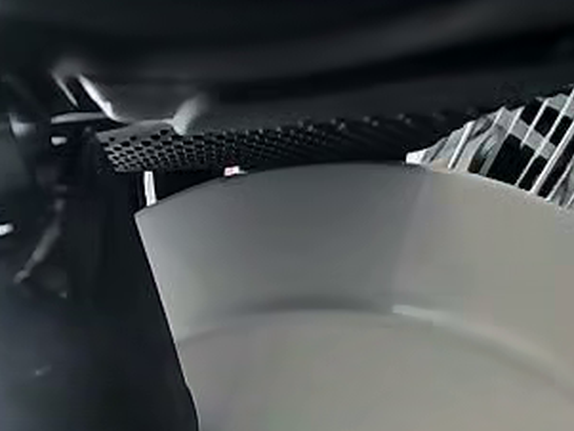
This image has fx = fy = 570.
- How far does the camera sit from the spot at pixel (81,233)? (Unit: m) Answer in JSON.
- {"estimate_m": 0.058}
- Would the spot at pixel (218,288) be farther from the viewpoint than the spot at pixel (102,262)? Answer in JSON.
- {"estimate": true}
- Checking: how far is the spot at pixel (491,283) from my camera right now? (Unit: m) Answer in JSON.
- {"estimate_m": 0.111}
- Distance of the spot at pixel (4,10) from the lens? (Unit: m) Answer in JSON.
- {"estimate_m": 0.047}
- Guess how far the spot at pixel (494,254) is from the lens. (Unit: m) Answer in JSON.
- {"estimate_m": 0.115}
